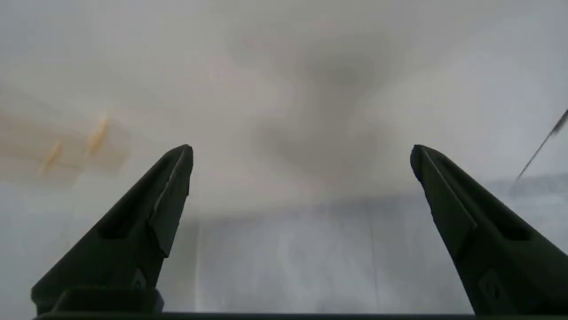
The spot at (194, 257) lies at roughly 88.9 cm from the camera.
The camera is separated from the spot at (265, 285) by 81.6 cm.
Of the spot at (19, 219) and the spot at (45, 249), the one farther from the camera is the spot at (45, 249).
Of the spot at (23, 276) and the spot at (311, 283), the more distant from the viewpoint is the spot at (311, 283).
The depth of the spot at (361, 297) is 66.9 cm.
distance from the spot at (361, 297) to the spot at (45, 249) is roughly 68.7 cm
